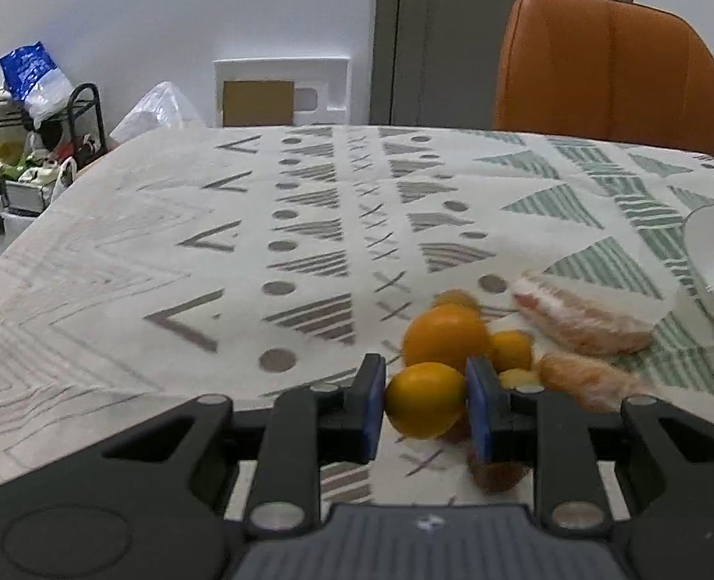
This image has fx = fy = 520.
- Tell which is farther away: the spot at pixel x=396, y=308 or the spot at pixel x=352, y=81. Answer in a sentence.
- The spot at pixel x=352, y=81 sits farther back.
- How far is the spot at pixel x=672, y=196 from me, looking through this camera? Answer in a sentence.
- The camera is 39.7 centimetres from the spot at pixel x=672, y=196.
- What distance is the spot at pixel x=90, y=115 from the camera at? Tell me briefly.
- Close to 161.4 centimetres.
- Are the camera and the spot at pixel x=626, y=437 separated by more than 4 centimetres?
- yes
